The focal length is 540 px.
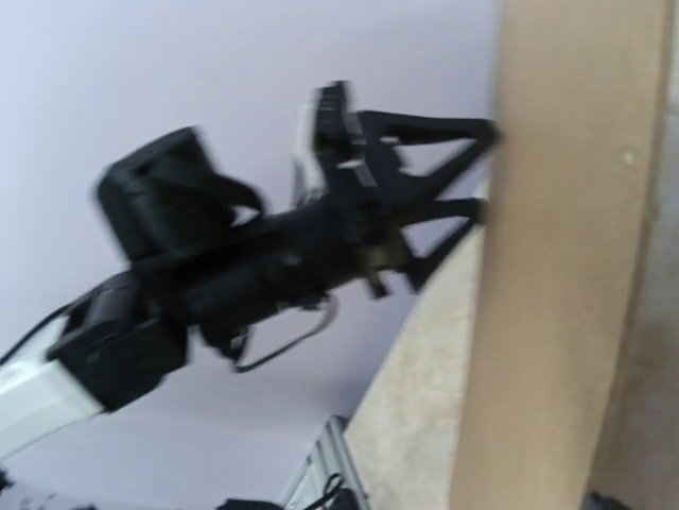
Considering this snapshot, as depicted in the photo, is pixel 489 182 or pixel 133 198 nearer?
pixel 133 198

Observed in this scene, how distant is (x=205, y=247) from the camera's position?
0.951 feet

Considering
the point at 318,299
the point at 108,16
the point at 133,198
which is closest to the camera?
the point at 133,198

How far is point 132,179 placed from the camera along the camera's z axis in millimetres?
268

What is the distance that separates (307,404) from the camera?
2.167ft

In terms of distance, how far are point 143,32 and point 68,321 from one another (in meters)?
0.288

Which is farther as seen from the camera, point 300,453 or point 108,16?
point 300,453

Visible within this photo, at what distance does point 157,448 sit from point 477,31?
619 millimetres

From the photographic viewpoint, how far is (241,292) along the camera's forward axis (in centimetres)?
30.9

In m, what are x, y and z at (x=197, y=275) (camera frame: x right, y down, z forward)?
(-0.080, 0.012, 0.311)

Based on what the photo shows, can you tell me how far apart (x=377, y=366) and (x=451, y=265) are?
17.8 centimetres

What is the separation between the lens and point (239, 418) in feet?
2.137

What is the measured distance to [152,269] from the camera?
0.296 m

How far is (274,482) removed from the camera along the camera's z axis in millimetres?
706

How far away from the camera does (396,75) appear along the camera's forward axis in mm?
533

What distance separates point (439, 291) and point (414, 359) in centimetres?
7.5

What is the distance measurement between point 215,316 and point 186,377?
0.336 metres

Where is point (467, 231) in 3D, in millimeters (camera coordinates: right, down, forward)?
(94, -17, 375)

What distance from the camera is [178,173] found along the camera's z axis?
0.272 m

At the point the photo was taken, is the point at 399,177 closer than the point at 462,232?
Yes

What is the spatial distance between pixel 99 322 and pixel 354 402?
17.36 inches

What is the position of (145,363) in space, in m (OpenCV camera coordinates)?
(-0.109, 0.063, 0.302)

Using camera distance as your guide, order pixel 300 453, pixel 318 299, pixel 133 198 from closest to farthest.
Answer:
1. pixel 133 198
2. pixel 318 299
3. pixel 300 453
